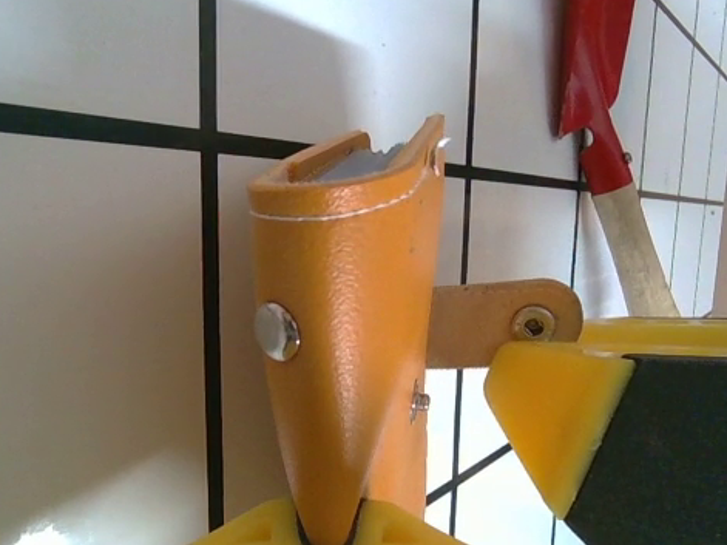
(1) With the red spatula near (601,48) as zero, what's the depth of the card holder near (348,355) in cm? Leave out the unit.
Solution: -18.5
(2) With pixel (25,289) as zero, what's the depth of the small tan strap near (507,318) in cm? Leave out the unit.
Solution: 5.9
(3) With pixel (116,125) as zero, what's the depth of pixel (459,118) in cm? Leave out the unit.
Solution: 8.7
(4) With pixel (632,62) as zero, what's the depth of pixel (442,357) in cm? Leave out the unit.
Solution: -17.0
